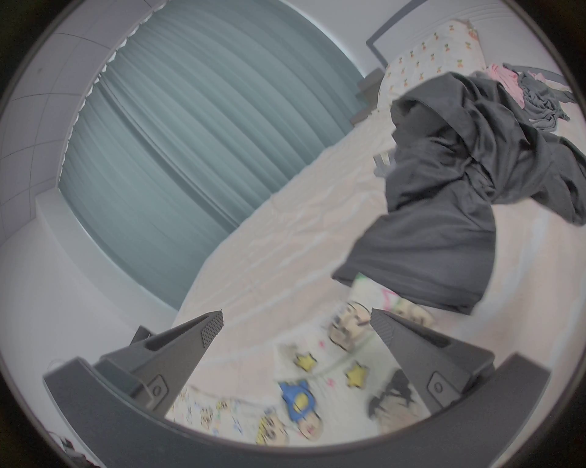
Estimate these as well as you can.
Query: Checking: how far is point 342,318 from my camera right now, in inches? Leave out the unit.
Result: 5.7
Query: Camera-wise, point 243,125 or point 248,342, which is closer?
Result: point 248,342
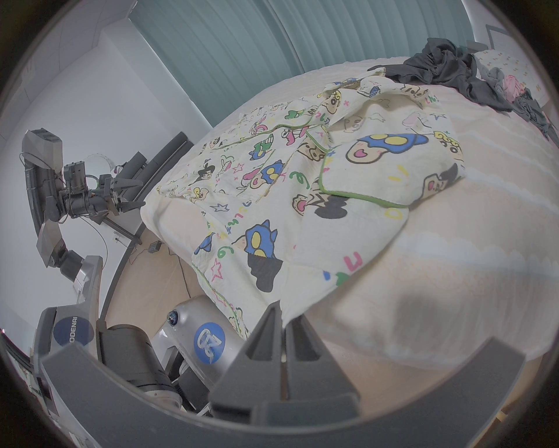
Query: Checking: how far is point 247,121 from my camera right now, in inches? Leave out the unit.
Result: 15.4
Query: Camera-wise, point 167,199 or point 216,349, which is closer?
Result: point 216,349
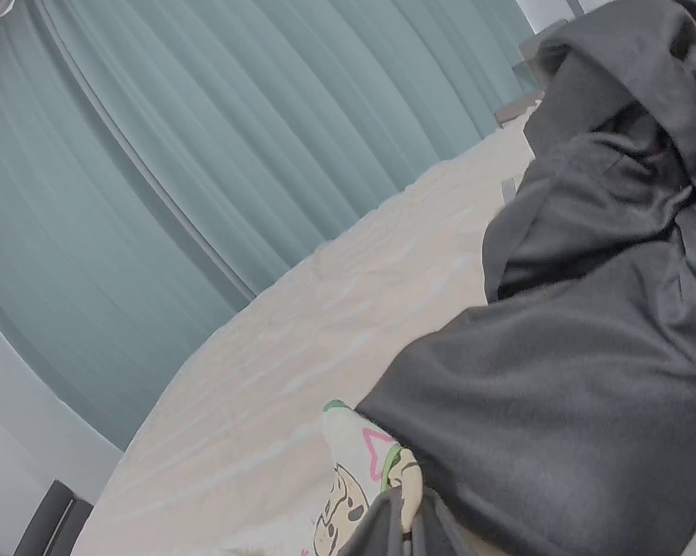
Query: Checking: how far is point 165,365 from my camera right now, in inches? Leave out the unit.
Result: 58.7
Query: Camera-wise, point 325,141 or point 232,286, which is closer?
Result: point 325,141
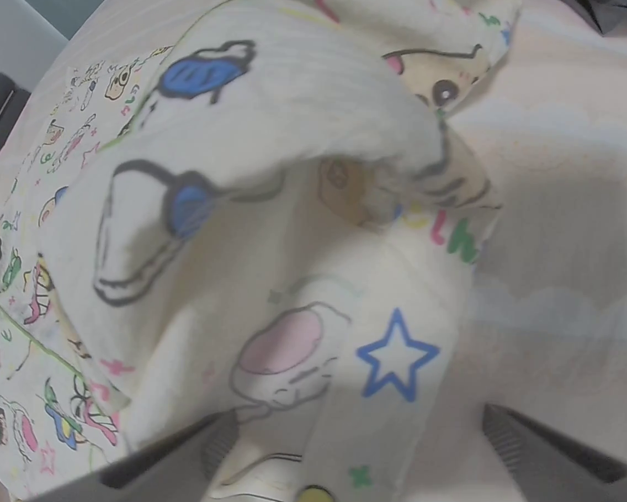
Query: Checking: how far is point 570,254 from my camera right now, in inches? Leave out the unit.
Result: 2.9
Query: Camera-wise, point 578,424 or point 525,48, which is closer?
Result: point 578,424
